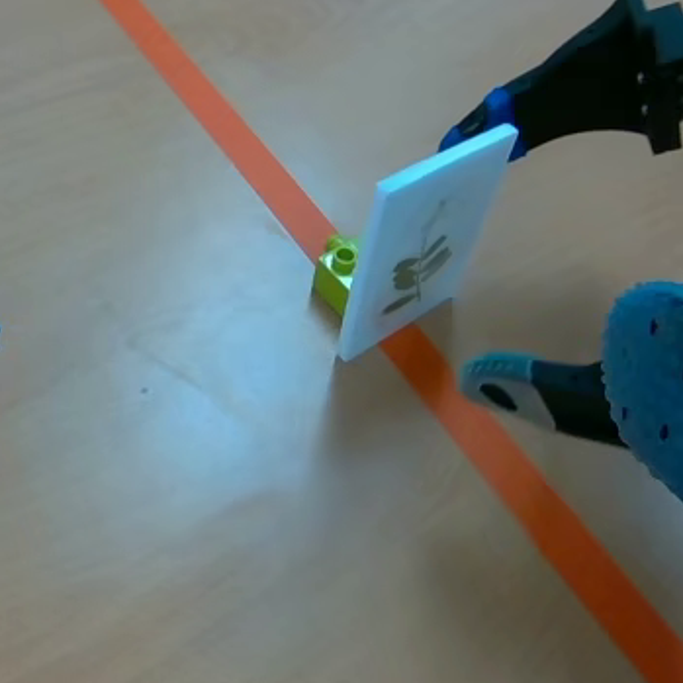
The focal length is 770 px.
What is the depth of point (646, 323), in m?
0.10
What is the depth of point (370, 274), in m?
0.26
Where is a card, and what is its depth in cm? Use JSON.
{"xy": [429, 243], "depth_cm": 26.8}
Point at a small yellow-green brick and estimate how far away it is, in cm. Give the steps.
Pixel: (335, 273)
Endpoints: (325, 309), (342, 236)
Size in the image = √((342 − 325)² + (309 − 236)²) = 75 px
Actual size ≈ 3.0 cm
Depth = focal length × actual size / size in the image = 770 × 3.0 / 75 = 30.8 cm
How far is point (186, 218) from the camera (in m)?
0.33
